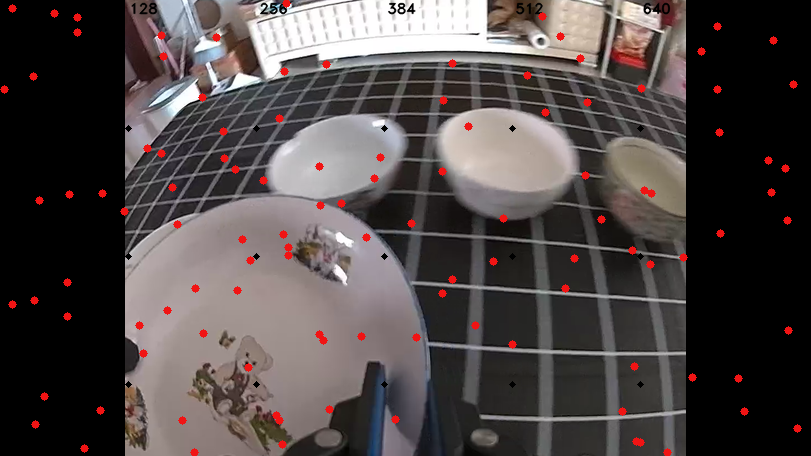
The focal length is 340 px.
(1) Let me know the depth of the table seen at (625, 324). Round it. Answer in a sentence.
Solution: The table seen at (625, 324) lies at roughly 21 centimeters from the camera.
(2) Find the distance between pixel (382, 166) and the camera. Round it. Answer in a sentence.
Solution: The distance from the camera to pixel (382, 166) is 29 centimeters.
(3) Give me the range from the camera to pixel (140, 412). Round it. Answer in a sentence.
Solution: In this image, the depth of pixel (140, 412) is roughly 12 centimeters.
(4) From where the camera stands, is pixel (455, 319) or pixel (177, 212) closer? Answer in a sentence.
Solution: From the camera's viewpoint, the closer of pixel (455, 319) and pixel (177, 212) is pixel (455, 319).
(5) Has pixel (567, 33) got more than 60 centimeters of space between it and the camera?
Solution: Yes
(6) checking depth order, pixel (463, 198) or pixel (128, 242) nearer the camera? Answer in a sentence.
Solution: Between pixel (463, 198) and pixel (128, 242), the one more in the foreground is pixel (463, 198).
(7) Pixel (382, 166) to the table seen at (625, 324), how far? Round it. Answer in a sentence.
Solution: The segment joining pixel (382, 166) and the table seen at (625, 324) has a length of 24 centimeters.
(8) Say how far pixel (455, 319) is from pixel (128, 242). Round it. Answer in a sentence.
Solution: The distance separating pixel (455, 319) and pixel (128, 242) is roughly 41 centimeters.
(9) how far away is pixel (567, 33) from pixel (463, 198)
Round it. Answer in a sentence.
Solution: Measured in 3D, the distance from pixel (463, 198) to pixel (567, 33) is 165 centimeters.
